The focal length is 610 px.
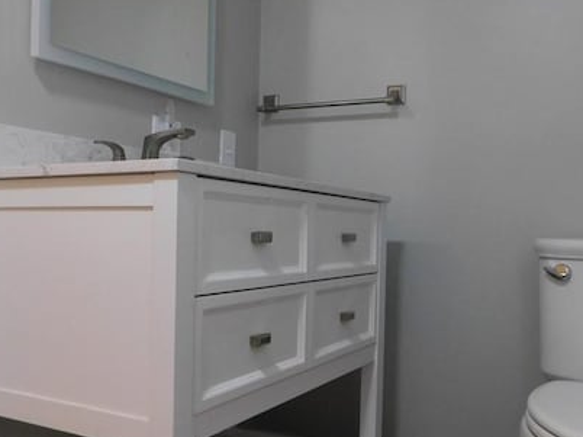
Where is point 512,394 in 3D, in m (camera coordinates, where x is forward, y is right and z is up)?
(1.69, 0.63, -0.50)

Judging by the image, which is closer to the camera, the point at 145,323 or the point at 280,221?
the point at 145,323

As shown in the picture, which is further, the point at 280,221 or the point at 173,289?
the point at 280,221

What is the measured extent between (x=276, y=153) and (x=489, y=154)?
0.72 metres

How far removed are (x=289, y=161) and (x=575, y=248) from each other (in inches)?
38.2

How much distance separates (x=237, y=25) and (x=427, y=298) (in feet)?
3.50

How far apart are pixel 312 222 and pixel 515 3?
3.10 ft

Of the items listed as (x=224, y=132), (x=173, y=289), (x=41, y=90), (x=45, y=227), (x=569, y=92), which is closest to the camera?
(x=173, y=289)

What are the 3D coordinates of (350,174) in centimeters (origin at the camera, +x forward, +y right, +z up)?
(194, 19, 14)

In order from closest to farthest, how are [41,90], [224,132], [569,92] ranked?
[41,90] → [569,92] → [224,132]

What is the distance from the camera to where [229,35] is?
6.48 ft

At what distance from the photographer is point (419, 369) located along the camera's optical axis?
1.82 metres

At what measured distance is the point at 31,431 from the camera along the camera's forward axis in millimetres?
1326

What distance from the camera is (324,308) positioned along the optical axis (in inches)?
54.4

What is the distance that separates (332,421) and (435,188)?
81 centimetres

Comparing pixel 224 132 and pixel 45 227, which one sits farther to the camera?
pixel 224 132

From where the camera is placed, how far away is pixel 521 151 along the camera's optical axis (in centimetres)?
169

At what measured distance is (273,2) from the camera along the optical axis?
2100mm

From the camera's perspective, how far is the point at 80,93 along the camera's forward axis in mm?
1449

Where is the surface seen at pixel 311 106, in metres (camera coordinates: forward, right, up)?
(1.99, 0.07, 0.36)

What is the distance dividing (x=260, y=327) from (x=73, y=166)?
1.43ft

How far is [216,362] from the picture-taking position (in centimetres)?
104

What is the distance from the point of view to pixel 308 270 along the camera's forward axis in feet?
4.26
